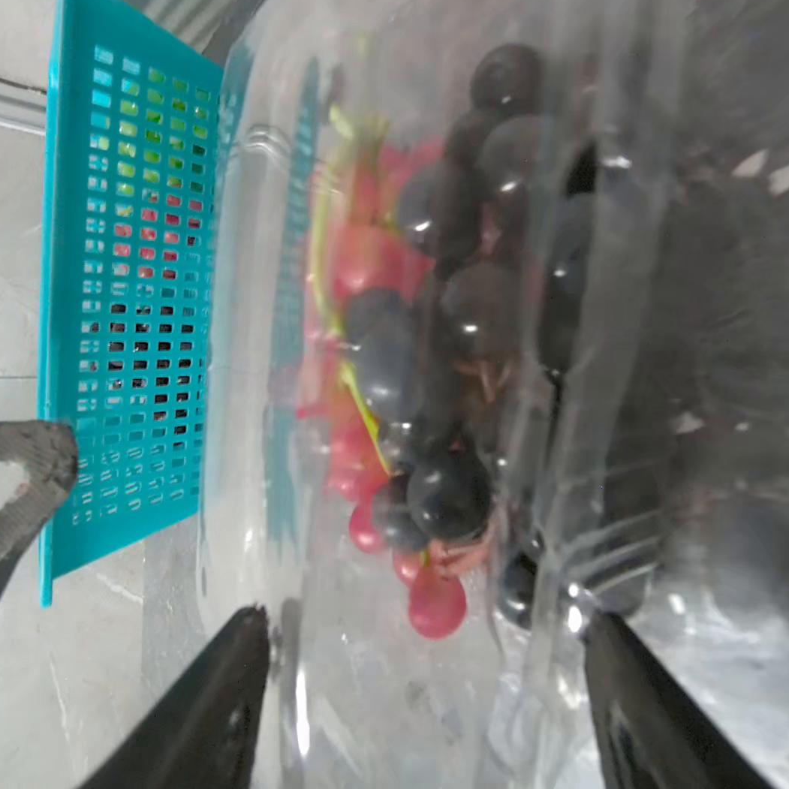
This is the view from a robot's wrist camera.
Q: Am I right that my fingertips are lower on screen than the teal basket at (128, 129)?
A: Yes.
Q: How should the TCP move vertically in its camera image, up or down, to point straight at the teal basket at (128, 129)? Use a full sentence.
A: In my own camera frame, to point at the teal basket at (128, 129) I have to go up.
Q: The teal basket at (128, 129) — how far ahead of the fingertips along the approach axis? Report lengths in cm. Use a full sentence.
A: The along-axis distance from the fingertips to the teal basket at (128, 129) works out to 24.3 centimeters.
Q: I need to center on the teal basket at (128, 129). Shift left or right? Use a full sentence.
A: To line up with the teal basket at (128, 129), the gripper must shift left.
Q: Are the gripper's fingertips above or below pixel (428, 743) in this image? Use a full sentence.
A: The gripper's fingertips appear above pixel (428, 743) in the image.
